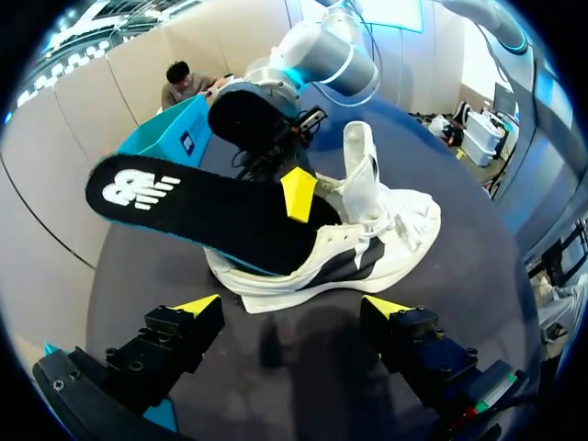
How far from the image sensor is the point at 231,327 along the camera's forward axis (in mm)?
215

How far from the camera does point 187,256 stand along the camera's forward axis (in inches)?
11.35

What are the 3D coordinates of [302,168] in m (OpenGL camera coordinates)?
(0.009, 0.048, -0.158)

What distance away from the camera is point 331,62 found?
21.7 cm

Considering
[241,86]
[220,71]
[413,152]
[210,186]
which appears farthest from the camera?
[220,71]

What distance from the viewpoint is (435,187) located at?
0.947 ft

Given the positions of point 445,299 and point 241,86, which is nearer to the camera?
point 241,86

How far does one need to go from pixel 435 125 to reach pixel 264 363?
8.710 feet

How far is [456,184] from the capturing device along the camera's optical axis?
0.936 feet

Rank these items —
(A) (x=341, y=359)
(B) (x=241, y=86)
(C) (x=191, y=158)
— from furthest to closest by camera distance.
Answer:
(C) (x=191, y=158)
(A) (x=341, y=359)
(B) (x=241, y=86)

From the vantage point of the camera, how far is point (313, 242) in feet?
0.565

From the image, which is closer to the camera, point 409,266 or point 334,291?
point 409,266

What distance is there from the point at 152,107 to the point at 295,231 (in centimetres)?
255.9

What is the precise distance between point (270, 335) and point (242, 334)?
37 mm

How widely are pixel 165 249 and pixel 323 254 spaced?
29.8 centimetres

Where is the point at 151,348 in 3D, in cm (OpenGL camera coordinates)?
(-5.0, -4.3, -4.4)

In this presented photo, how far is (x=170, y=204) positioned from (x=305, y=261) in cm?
11.7

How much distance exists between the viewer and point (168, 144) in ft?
1.025

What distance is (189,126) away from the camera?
0.406 metres

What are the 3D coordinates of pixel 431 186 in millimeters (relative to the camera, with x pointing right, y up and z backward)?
(262, 74, -292)

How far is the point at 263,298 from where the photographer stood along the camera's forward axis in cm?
21.1

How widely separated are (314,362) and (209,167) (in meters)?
0.448
